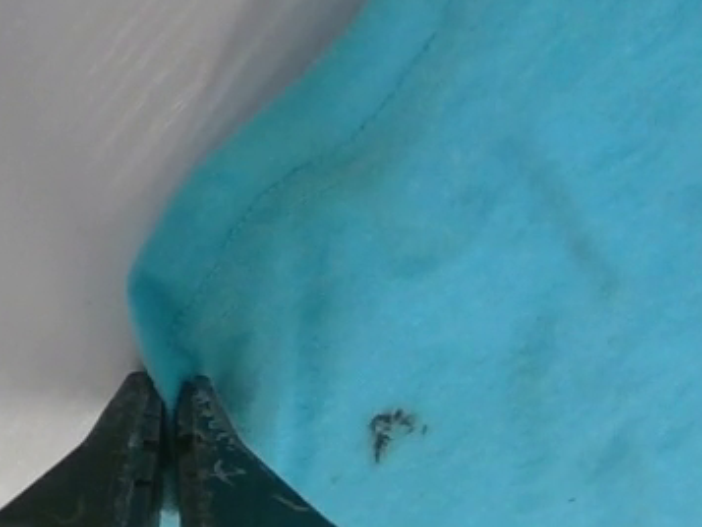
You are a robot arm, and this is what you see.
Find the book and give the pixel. can't see any book
